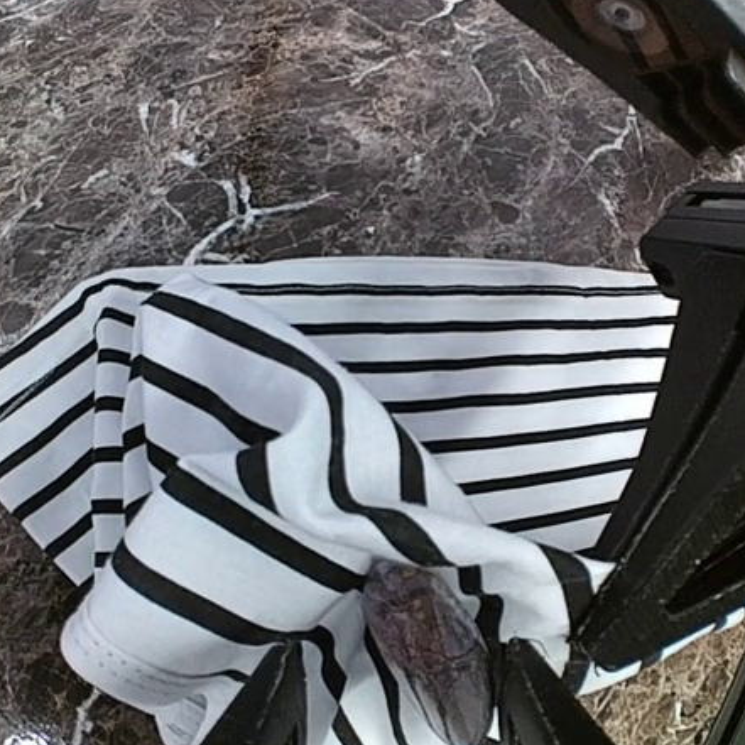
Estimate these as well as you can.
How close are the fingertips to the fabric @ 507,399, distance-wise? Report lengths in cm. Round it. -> 17
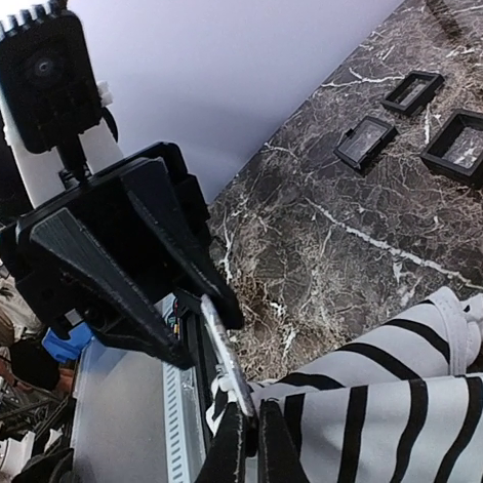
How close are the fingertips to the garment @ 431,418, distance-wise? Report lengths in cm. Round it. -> 8
